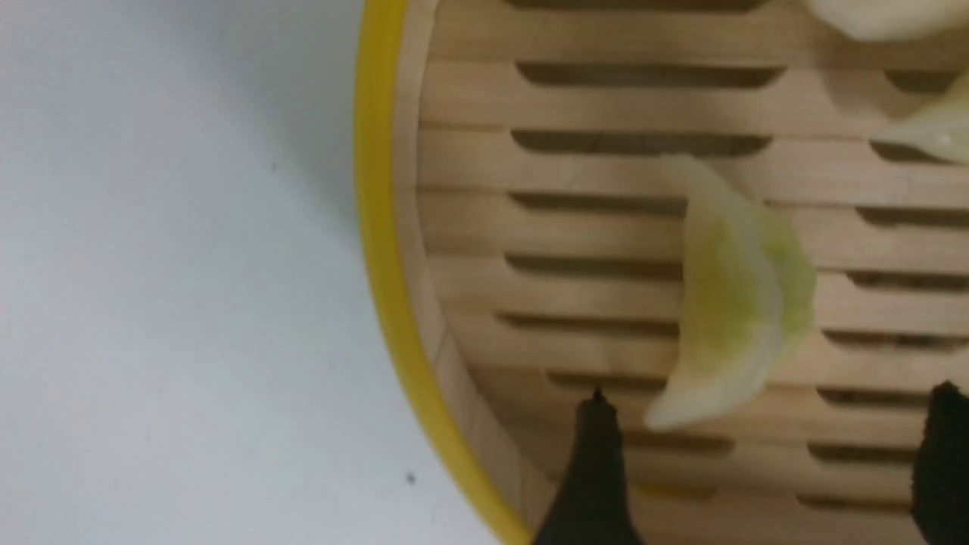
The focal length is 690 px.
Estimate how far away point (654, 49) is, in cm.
13.8
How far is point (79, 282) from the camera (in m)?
0.188
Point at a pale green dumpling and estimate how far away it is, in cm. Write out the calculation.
Pixel: (730, 303)
Opposite edges: (682, 293), (812, 303)
Apparent span = √((812 − 682)² + (303 − 293)²) = 130 px
Actual span ≈ 2.8 cm
Depth = focal length × actual span ÷ apparent span = 690 × 2.8 ÷ 130 = 14.9 cm
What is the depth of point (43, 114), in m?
0.177
